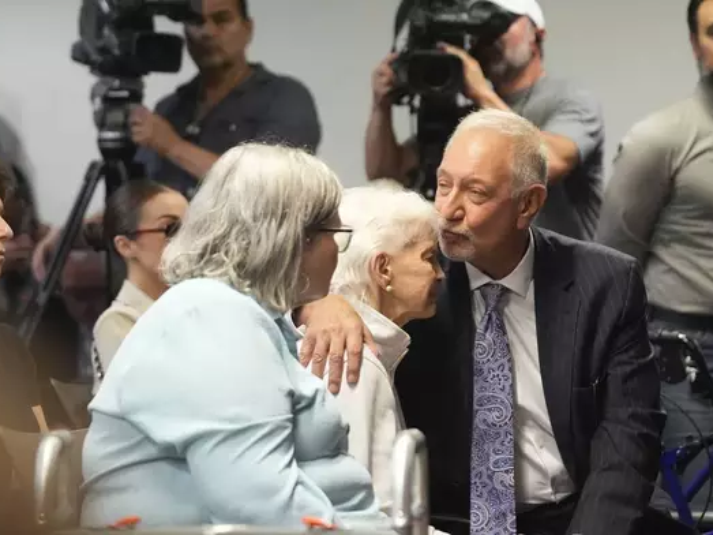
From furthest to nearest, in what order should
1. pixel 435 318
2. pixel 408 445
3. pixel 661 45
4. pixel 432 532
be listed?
pixel 661 45
pixel 435 318
pixel 432 532
pixel 408 445

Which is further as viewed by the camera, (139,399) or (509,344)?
(509,344)

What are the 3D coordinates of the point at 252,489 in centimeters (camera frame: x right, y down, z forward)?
(-14, 30, 371)

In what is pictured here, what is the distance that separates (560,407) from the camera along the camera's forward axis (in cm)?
545

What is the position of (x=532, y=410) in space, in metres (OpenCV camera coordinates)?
(0.35, 0.29, 5.55)

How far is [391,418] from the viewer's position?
5008 millimetres

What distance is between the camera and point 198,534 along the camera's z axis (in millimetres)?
2968

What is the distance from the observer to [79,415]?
7.53 meters

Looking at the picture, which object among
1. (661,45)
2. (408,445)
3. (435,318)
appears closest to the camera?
(408,445)

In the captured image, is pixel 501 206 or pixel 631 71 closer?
pixel 501 206

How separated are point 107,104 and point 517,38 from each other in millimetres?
1362

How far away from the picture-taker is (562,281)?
5562 mm

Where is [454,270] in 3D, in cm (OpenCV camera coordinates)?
(21, 1, 578)

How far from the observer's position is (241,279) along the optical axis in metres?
4.02

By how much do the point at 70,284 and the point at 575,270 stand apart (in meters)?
3.58

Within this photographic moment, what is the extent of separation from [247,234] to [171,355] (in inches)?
13.0

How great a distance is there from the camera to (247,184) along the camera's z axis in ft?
13.3

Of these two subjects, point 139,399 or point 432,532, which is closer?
point 139,399

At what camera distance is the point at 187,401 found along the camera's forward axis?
373 centimetres

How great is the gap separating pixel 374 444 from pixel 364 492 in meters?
0.79

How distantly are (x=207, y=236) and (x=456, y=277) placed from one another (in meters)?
1.76

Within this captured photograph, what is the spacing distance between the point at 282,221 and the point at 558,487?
5.29 ft

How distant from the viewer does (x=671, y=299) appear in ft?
27.4
